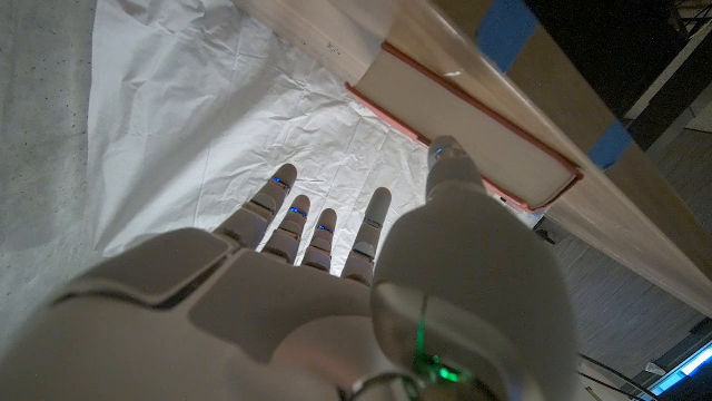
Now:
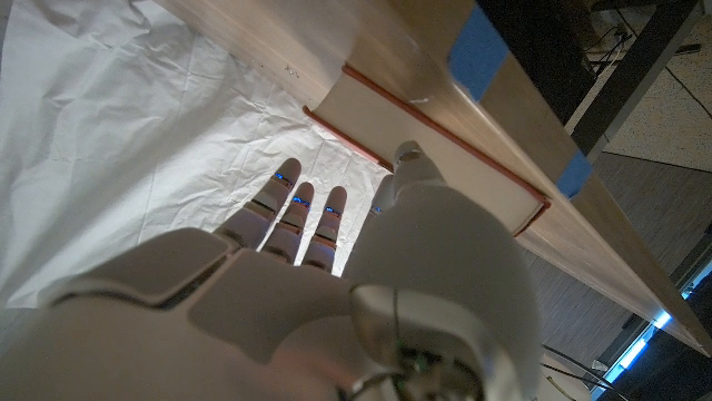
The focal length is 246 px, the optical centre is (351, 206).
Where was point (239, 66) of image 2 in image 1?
[282, 44]
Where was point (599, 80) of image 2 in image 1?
[691, 42]
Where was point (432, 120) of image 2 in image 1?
[465, 93]
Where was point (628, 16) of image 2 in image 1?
out of view
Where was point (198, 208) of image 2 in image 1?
[246, 181]
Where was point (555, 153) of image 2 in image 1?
[588, 123]
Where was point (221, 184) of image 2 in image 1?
[265, 159]
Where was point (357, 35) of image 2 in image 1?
[395, 15]
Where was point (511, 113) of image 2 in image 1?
[539, 83]
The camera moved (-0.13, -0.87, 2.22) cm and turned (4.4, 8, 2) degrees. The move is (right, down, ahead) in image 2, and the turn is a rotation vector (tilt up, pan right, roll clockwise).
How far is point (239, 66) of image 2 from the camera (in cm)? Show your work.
Match in image 1: (282, 44)
Lens distortion: small, but non-square pixels can throw off triangulation
Depth ~ 68.6 cm
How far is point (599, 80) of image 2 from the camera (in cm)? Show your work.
Match in image 1: (691, 42)
Lens distortion: small, but non-square pixels can throw off triangulation
Depth ~ 101.9 cm
